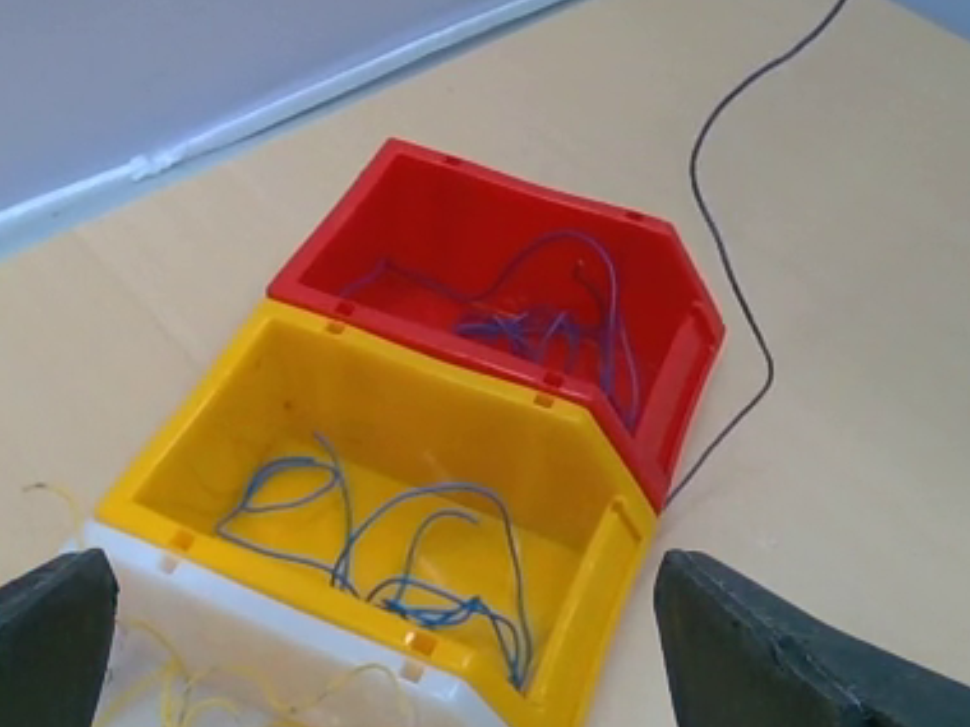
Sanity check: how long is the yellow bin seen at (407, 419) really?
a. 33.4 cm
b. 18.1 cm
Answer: b. 18.1 cm
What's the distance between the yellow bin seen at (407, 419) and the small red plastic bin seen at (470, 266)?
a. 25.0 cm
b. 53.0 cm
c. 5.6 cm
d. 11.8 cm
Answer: d. 11.8 cm
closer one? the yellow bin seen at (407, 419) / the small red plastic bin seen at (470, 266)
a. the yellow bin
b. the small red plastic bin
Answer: a. the yellow bin
